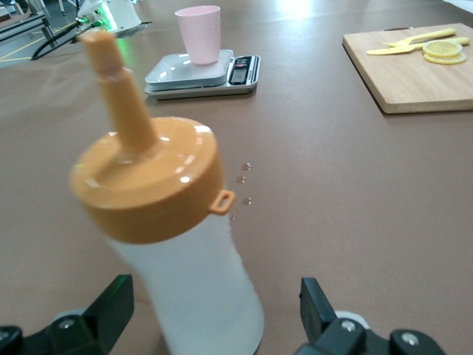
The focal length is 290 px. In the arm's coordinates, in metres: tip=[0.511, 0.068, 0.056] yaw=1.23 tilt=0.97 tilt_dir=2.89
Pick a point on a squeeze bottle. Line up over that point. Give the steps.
Squeeze bottle: at (178, 245)
Spot straight below the gripper: (219, 282)
Error right in the picture ≈ -0.001 m
Error up in the picture ≈ -0.024 m, after correcting for the viewing angle (in raw pixels, the point is above the landing spot)
Picture right, in the arm's axes = (cos(yaw), sin(yaw)) = (cos(1.23), sin(1.23)) = (0.334, 0.942)
Picture up, in the arm's axes = (-sin(yaw), cos(yaw)) = (-0.942, 0.334)
Move = error right * picture right + error up * picture up = -0.001 * (0.334, 0.942) + (-0.024) * (-0.942, 0.334) = (0.022, -0.009) m
Target = tip + move = (0.511, 0.068) + (0.022, -0.009) = (0.533, 0.059) m
Length of the move = sqrt(0.022^2 + (-0.009)^2) = 0.024 m
Lined up already (within 0.02 m)? 0.024 >= 0.02, so no
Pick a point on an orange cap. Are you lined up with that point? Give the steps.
Orange cap: at (148, 181)
Spot straight below the gripper: (219, 282)
Error right in the picture ≈ -0.004 m
Error up in the picture ≈ -0.018 m, after correcting for the viewing angle (in raw pixels, the point is above the landing spot)
Picture right, in the arm's axes = (cos(yaw), sin(yaw)) = (cos(1.23), sin(1.23)) = (0.334, 0.942)
Picture up, in the arm's axes = (-sin(yaw), cos(yaw)) = (-0.942, 0.334)
Move = error right * picture right + error up * picture up = -0.004 * (0.334, 0.942) + (-0.018) * (-0.942, 0.334) = (0.016, -0.010) m
Target = tip + move = (0.511, 0.068) + (0.016, -0.010) = (0.527, 0.058) m
Length of the move = sqrt(0.016^2 + (-0.010)^2) = 0.019 m
Lined up (within 0.02 m)? 0.019 < 0.02, so yes
